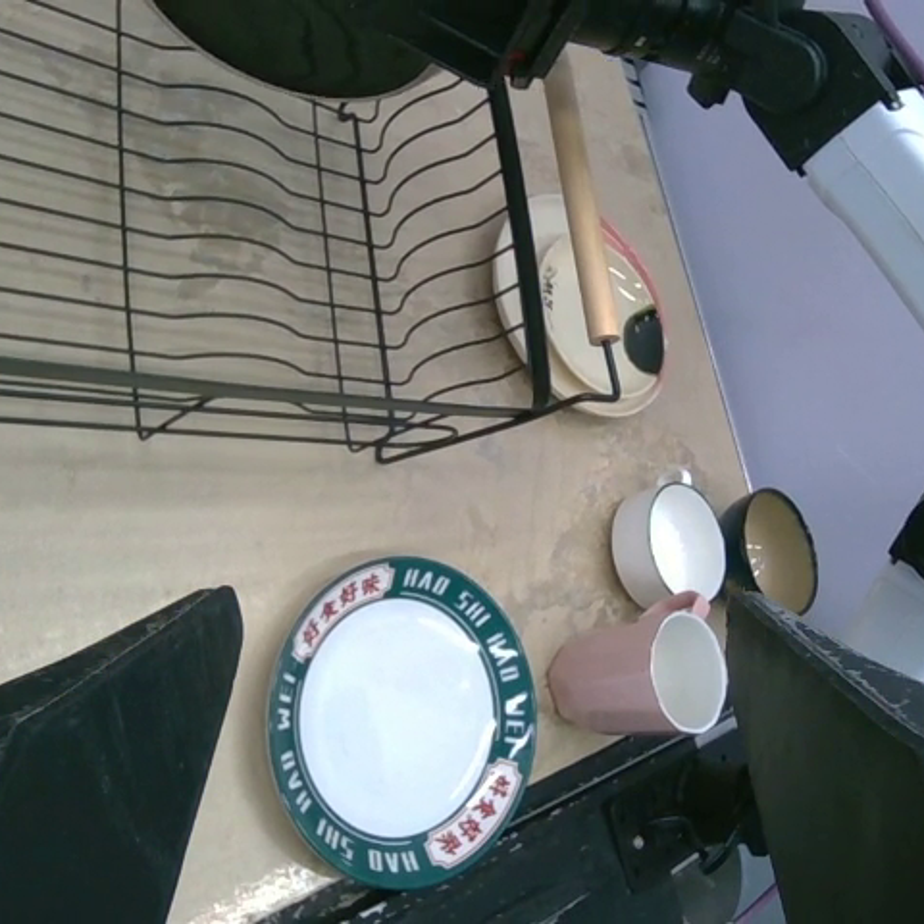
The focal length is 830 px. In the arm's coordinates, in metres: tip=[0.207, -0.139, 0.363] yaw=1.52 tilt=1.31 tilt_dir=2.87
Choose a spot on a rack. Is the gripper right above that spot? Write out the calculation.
Rack: pixel (43, 230)
Where the gripper would land: (23, 727)
Gap right in the picture ≈ -0.049 m (measured parallel to the ground, though from here the point appears right of the landing spot)
Gap up in the picture ≈ 0.267 m
Picture right, in the arm's axes = (cos(yaw), sin(yaw)) = (cos(1.52), sin(1.52)) = (0.051, 0.999)
Picture up, in the arm's axes = (-sin(yaw), cos(yaw)) = (-0.999, 0.051)
Move = gap right × picture right + gap up × picture up = -0.049 × (0.051, 0.999) + 0.267 × (-0.999, 0.051) = (-0.269, -0.035) m
Goal = tip + move = (0.207, -0.139) + (-0.269, -0.035) = (-0.062, -0.174) m
Length of the move = √((-0.269)² + (-0.035)²) = 0.271 m
Lined up (within 0.02 m)? 0.271 ≥ 0.02, so no
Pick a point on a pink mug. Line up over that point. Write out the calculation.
Pink mug: pixel (638, 674)
Where the gripper would land: (23, 727)
Gap right in the picture ≈ 0.336 m
Gap up in the picture ≈ 0.050 m
Picture right, in the arm's axes = (cos(yaw), sin(yaw)) = (cos(1.52), sin(1.52)) = (0.051, 0.999)
Picture up, in the arm's axes = (-sin(yaw), cos(yaw)) = (-0.999, 0.051)
Move = gap right × picture right + gap up × picture up = 0.336 × (0.051, 0.999) + 0.050 × (-0.999, 0.051) = (-0.033, 0.338) m
Goal = tip + move = (0.207, -0.139) + (-0.033, 0.338) = (0.174, 0.199) m
Length of the move = √((-0.033)² + 0.338²) = 0.340 m
Lined up before the move (within 0.02 m)? 0.340 ≥ 0.02, so no
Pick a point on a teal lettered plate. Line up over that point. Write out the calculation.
Teal lettered plate: pixel (405, 701)
Where the gripper would land: (23, 727)
Gap right in the picture ≈ 0.215 m
Gap up in the picture ≈ 0.030 m
Picture right, in the arm's axes = (cos(yaw), sin(yaw)) = (cos(1.52), sin(1.52)) = (0.051, 0.999)
Picture up, in the arm's axes = (-sin(yaw), cos(yaw)) = (-0.999, 0.051)
Move = gap right × picture right + gap up × picture up = 0.215 × (0.051, 0.999) + 0.030 × (-0.999, 0.051) = (-0.019, 0.216) m
Goal = tip + move = (0.207, -0.139) + (-0.019, 0.216) = (0.188, 0.077) m
Length of the move = √((-0.019)² + 0.216²) = 0.217 m
Lined up before the move (within 0.02 m)? 0.217 ≥ 0.02, so no
